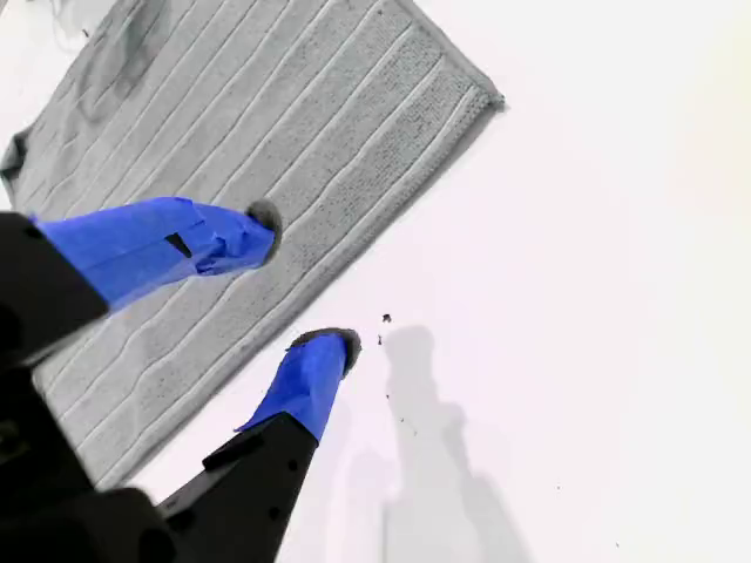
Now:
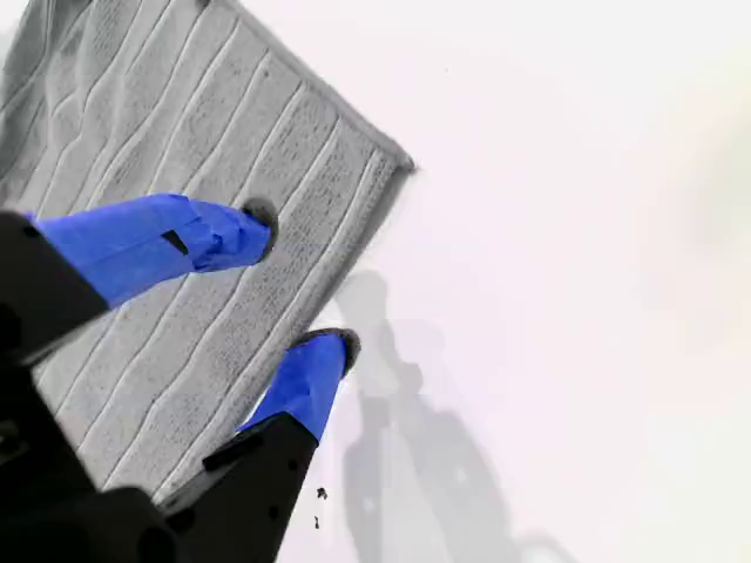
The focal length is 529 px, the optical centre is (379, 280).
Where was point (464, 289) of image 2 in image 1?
[549, 191]
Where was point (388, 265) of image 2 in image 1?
[481, 170]
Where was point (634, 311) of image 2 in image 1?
[702, 214]
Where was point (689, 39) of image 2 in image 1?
out of view
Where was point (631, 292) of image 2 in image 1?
[702, 198]
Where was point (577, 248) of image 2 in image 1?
[658, 159]
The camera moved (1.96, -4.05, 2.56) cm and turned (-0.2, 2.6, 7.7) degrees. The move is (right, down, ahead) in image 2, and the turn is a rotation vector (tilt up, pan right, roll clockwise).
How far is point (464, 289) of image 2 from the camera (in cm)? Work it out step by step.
Match in image 1: (549, 191)
Lens distortion: small
Without the rotation = (549, 191) rotated by (0.2, -2.6, -7.7) degrees = (510, 170)
Parallax in y = 170 - 289 = -119 px
Pixels from centre = 170 - 280 = -110 px
Depth = (focal length · move down - pixels from centre · move ahead) / parallax = (529 · (-4.05) - (-110) · 2.56) / (-119) = (-2142.45 - (-281.6)) / (-119) = -1860.85 / (-119) = 15.6 cm
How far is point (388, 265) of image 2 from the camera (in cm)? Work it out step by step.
Match in image 1: (481, 170)
Lens distortion: small
Without the rotation = (481, 170) rotated by (0.2, -2.6, -7.7) degrees = (441, 158)
Parallax in y = 158 - 265 = -107 px
Pixels from centre = 158 - 280 = -122 px
Depth = (focal length · move down - pixels from centre · move ahead) / parallax = (529 · (-4.05) - (-122) · 2.56) / (-107) = (-2142.45 - (-312.32)) / (-107) = -1830.13 / (-107) = 17.1 cm
